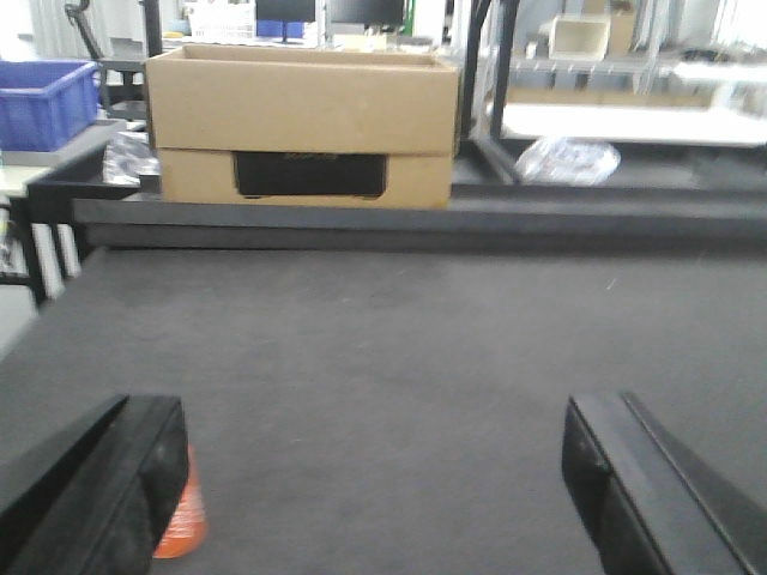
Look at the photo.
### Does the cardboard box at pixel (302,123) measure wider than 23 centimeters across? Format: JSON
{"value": true}

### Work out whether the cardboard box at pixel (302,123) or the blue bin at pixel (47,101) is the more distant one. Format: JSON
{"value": "blue bin"}

